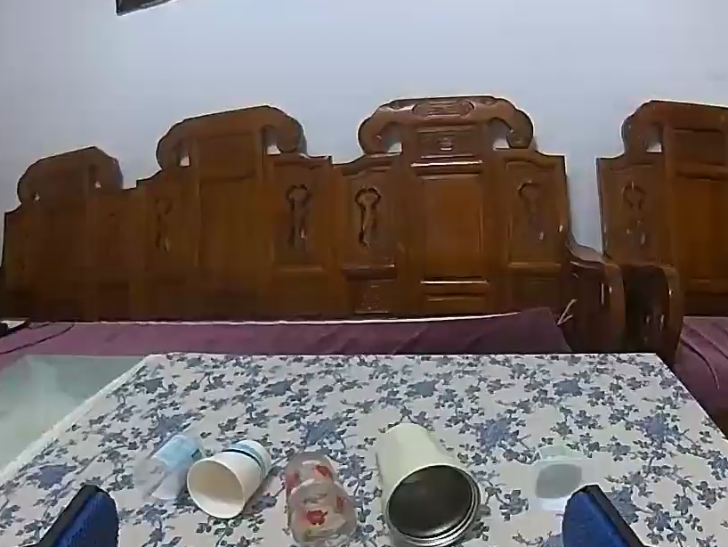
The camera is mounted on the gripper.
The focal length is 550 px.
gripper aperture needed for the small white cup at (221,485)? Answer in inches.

about 2.4 in

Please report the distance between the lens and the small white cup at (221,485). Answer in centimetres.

about 55.8 cm

